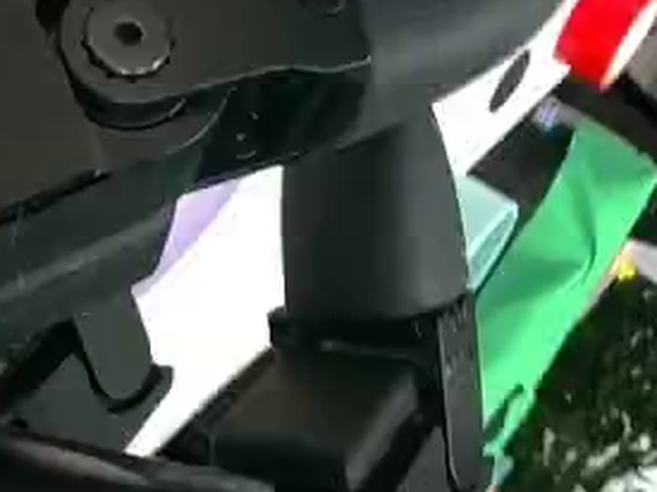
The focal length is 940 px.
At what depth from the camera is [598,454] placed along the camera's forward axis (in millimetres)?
4250

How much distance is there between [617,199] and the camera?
1.181 metres

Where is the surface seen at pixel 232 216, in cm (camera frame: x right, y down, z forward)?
(-4.7, -1.4, 47.1)

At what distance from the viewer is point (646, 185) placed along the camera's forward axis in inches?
48.15

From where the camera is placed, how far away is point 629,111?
1.537 m

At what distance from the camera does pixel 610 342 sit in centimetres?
430.1

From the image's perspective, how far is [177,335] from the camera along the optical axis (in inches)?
19.41

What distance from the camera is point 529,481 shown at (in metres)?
4.265

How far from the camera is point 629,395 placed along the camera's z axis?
4276 millimetres

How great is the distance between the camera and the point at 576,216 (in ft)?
3.731
